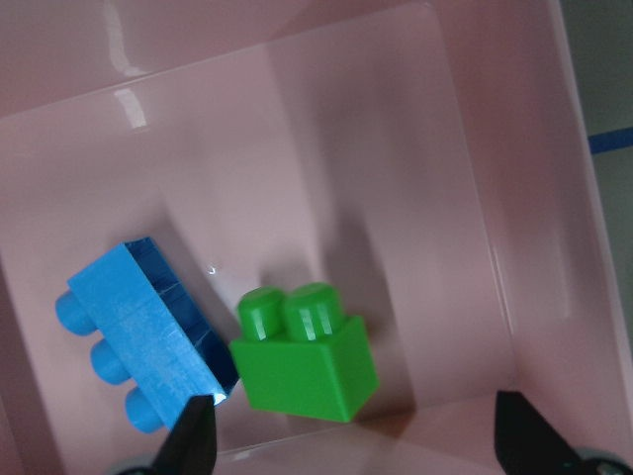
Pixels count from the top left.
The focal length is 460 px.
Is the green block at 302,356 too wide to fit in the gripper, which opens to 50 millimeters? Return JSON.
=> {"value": true}
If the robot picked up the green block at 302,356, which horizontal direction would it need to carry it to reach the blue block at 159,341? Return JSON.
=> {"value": "left"}
